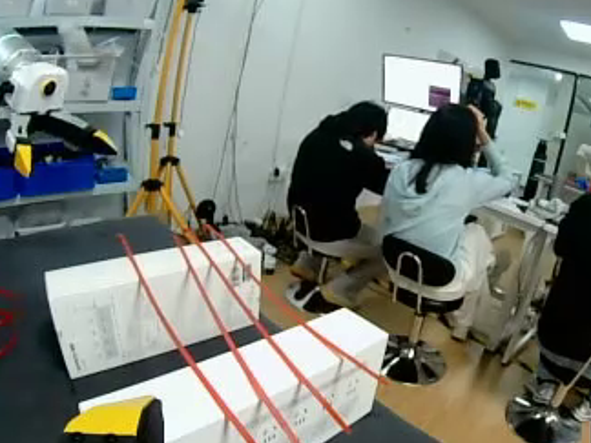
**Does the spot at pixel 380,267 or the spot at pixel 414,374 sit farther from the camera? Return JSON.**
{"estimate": "spot at pixel 380,267"}

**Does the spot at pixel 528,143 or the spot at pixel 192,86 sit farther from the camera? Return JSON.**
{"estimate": "spot at pixel 528,143"}

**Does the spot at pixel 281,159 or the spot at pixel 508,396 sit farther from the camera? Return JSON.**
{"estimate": "spot at pixel 281,159"}

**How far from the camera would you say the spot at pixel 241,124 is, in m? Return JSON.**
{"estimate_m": 2.78}

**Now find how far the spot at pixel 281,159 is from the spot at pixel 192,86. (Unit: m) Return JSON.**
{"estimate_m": 1.00}

